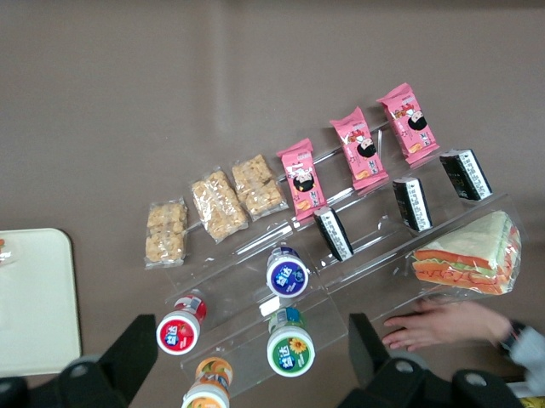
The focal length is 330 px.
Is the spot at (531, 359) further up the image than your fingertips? no
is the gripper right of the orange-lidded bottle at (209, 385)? yes
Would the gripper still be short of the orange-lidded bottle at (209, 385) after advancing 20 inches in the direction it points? no
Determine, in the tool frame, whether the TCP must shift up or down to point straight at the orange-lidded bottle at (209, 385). down
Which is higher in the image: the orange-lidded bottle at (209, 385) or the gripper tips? the gripper tips
